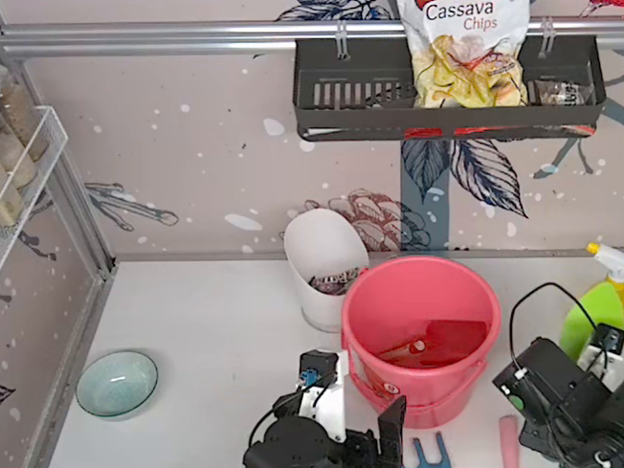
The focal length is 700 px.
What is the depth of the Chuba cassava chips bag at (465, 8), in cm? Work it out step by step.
True size: about 16.1 cm
Edges: (399, 8), (531, 8)
Size in pixels = 531 - 399 = 132 px
Depth = focal length * true size / size in pixels = 700 * 16.1 / 132 = 85.4 cm
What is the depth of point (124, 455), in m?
0.985
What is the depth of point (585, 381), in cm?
60.5
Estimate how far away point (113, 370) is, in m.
1.031
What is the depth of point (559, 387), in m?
0.597
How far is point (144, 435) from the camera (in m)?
1.016
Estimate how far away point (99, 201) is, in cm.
119.4
